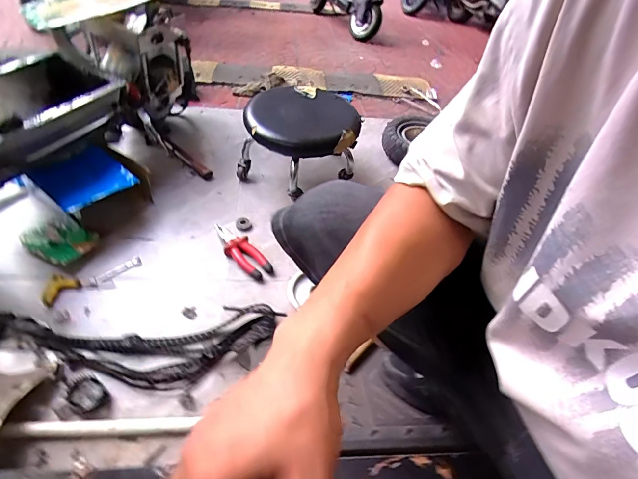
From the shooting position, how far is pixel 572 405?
0.227 meters

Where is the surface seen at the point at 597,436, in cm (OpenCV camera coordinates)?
(15.4, 10.9, 20.4)

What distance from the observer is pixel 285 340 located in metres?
0.265

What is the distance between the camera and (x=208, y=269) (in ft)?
2.821

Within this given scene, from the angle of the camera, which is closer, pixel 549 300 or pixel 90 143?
pixel 549 300

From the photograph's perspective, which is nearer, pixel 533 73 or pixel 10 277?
pixel 533 73

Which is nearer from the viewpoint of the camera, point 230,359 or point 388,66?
point 230,359

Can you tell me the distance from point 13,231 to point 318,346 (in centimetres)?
104.1

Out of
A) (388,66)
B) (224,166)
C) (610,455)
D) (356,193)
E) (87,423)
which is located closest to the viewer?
(610,455)

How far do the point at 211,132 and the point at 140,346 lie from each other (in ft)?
2.618

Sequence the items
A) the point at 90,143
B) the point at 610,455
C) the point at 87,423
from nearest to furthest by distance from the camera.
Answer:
the point at 610,455, the point at 87,423, the point at 90,143

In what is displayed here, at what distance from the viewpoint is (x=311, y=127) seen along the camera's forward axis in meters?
0.969

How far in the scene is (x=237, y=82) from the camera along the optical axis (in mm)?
1573

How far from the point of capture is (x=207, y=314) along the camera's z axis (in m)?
0.787

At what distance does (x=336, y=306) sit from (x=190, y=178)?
93.0cm

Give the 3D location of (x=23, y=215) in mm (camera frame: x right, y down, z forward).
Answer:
(-750, -60, 935)

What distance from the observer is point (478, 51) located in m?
2.359

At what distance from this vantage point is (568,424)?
0.734ft

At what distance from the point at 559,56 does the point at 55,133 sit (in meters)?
0.975

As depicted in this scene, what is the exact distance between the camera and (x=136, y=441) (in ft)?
2.017

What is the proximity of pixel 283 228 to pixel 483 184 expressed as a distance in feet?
0.781

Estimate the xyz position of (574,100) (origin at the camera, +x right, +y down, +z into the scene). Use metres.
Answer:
(0.154, -0.084, 0.222)

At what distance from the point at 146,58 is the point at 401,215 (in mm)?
992
